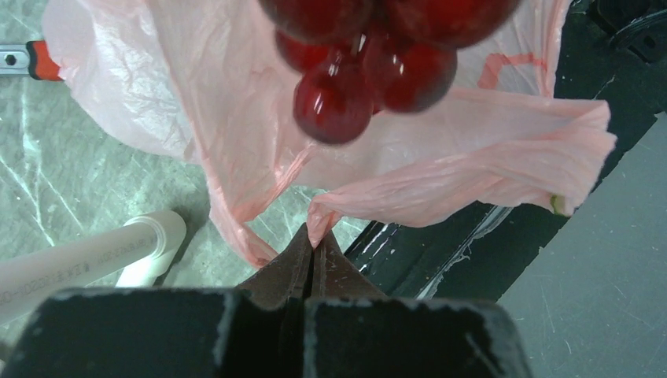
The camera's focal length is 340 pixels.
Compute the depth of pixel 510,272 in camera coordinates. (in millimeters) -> 285 millimeters
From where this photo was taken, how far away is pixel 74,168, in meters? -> 0.283 meters
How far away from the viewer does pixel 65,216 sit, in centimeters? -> 28.6 centimeters
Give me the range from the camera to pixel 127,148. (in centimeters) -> 28.1 centimeters
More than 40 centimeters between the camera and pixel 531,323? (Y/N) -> N
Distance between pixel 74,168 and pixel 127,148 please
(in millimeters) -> 49 millimeters
